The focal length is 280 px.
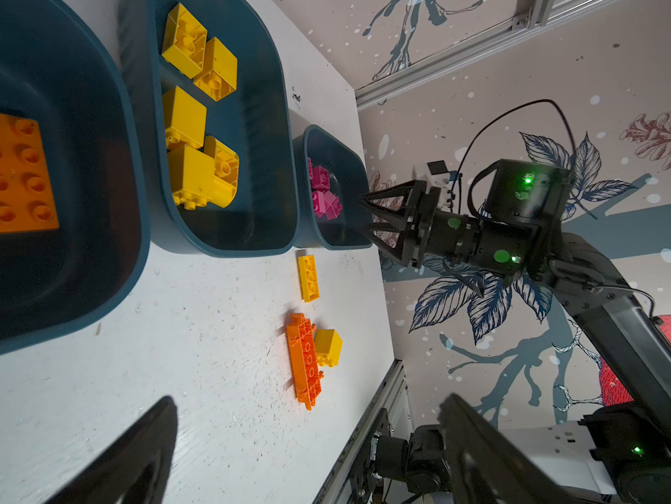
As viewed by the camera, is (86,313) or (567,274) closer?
(86,313)

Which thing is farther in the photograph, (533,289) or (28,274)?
(533,289)

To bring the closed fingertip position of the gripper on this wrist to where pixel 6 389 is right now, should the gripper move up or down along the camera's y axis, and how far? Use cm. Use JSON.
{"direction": "down", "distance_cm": 2.3}

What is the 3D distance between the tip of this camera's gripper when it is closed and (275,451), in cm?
29.7

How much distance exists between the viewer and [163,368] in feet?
0.729

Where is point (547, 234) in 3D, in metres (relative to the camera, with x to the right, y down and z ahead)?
(0.230, -0.019, 0.332)

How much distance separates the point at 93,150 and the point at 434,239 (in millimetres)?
356

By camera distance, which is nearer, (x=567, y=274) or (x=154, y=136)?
(x=154, y=136)

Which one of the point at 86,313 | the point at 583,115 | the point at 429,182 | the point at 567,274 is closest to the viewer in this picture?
the point at 86,313

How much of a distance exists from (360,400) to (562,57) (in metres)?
0.789

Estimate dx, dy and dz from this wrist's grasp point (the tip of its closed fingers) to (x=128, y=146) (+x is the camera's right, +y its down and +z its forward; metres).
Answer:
(-0.113, -0.107, 0.061)

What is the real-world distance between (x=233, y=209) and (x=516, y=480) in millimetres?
302

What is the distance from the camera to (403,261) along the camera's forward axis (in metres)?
0.415

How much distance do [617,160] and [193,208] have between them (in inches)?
31.24

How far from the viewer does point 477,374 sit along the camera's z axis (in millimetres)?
763

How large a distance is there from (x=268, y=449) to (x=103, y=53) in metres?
0.365

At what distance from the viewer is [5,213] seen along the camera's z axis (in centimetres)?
13.8

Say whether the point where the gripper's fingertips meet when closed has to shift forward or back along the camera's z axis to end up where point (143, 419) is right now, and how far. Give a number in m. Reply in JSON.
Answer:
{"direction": "back", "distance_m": 0.018}

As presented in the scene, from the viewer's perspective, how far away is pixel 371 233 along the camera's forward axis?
0.455 meters

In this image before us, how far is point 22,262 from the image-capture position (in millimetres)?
149

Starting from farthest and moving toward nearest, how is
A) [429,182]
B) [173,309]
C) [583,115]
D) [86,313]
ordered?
[583,115] > [429,182] > [173,309] > [86,313]

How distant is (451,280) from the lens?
77.0cm

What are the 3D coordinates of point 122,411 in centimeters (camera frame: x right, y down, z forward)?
(-15.4, 10.8, 19.2)

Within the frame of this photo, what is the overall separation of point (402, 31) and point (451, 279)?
560 mm

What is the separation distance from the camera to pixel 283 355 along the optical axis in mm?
367

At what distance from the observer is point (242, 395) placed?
0.296 m

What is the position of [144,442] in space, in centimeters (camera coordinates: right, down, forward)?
(-5.1, 4.7, 7.2)
